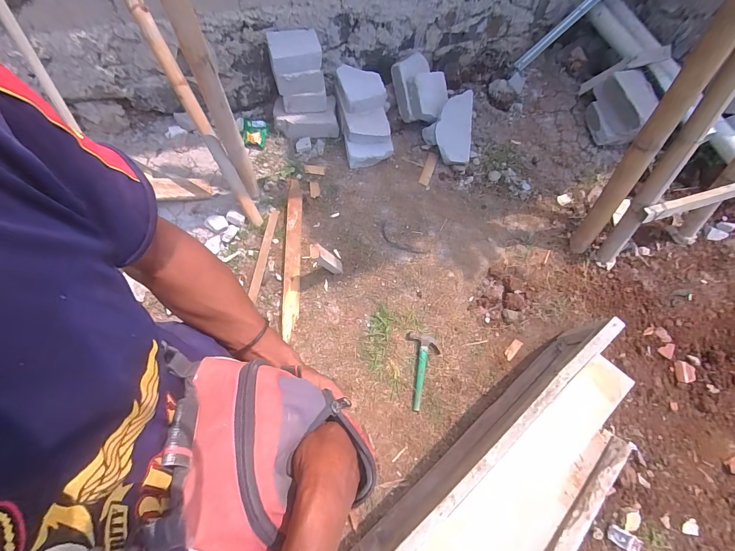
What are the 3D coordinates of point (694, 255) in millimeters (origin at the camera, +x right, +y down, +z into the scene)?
(1488, -93, 1556)

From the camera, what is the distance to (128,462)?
0.225 metres

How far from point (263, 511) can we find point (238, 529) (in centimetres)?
2.0

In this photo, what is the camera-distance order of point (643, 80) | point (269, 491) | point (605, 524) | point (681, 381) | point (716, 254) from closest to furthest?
point (269, 491) → point (605, 524) → point (681, 381) → point (716, 254) → point (643, 80)

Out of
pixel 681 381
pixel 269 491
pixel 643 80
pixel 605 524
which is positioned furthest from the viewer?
pixel 643 80

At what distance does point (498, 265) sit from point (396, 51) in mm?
1219

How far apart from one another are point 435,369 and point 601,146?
59.02 inches

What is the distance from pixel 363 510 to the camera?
119.4cm

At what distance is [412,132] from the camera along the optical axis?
6.047 ft

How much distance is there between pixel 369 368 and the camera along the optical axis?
1.353 metres

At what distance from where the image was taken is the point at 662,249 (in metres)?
1.593

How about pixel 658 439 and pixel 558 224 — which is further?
pixel 558 224

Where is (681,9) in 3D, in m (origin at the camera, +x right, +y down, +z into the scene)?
(1.622, -1.373, 1.759)

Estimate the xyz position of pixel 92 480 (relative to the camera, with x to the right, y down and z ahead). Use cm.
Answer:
(-15.7, 11.7, 19.8)

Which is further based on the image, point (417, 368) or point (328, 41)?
point (328, 41)

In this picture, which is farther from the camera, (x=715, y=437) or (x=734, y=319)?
(x=734, y=319)

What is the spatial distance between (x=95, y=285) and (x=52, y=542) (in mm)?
133

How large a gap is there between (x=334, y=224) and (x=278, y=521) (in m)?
1.406

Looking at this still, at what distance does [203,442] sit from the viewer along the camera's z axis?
273 millimetres

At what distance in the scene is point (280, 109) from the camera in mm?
1694

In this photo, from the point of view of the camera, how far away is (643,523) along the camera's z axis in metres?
1.204

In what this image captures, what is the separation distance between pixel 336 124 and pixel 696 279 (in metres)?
1.805

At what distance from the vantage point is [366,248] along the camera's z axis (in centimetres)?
157.1
